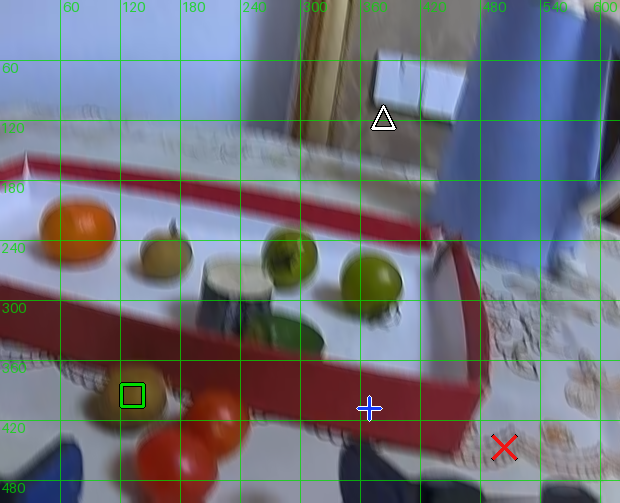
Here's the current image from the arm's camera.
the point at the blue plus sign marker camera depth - 21 centimeters
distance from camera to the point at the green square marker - 19 centimeters
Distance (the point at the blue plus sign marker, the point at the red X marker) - 7 centimeters
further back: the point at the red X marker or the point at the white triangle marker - the point at the white triangle marker
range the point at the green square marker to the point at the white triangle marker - 87 centimeters
